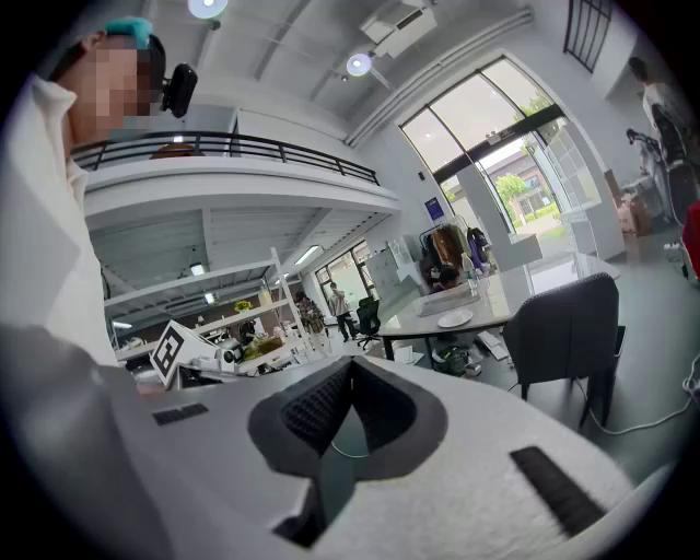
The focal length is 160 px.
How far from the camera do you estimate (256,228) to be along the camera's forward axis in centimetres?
270.2

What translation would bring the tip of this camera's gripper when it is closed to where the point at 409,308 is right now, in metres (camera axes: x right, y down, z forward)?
(0.426, 0.207, 1.041)

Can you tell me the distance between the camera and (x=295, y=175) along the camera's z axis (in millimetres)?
1953

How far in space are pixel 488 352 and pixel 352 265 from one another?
4.655 metres

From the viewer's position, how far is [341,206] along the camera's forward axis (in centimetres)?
268.9

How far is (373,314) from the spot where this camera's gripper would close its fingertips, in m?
3.197

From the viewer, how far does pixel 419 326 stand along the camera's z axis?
769mm

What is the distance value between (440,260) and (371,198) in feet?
6.142

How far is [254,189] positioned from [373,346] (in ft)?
10.155

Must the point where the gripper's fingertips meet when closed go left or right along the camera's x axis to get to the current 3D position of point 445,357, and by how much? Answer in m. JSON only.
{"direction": "right", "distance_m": 0.828}

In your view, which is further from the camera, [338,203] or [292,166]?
[338,203]

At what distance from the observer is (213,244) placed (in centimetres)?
244.5

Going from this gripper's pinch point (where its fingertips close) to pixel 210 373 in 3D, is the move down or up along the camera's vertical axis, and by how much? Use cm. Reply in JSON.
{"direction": "down", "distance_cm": 5.8}

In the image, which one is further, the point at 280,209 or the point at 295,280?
the point at 295,280

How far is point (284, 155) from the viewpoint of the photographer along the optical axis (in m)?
2.226

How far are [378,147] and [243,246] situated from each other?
4.295 m

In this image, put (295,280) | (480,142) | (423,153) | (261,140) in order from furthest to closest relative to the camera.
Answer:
1. (295,280)
2. (423,153)
3. (480,142)
4. (261,140)

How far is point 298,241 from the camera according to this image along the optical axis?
3.792 meters

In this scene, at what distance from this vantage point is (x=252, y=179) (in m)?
1.581

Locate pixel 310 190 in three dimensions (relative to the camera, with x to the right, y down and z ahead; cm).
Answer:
(-58.6, -115.0, 211.8)

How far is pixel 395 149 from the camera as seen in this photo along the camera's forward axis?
11.871 ft

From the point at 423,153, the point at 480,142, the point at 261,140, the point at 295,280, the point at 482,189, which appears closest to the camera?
the point at 482,189

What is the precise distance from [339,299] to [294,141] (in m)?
3.517

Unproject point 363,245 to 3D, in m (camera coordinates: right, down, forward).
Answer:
(0.366, -0.880, 5.143)

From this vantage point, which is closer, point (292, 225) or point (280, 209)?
point (280, 209)

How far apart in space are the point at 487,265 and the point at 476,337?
1.967m

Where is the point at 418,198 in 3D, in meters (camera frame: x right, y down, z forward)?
(1.573, -1.778, 3.563)
